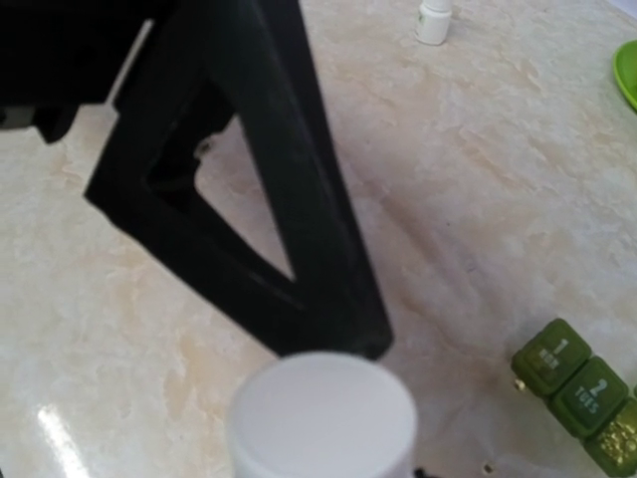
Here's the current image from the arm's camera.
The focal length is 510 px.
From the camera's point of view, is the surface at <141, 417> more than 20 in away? No
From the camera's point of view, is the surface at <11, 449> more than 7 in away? Yes
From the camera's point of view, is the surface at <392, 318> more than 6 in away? Yes
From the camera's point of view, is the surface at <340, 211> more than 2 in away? Yes
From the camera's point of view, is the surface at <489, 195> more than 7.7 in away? Yes
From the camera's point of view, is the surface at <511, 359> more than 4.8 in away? Yes
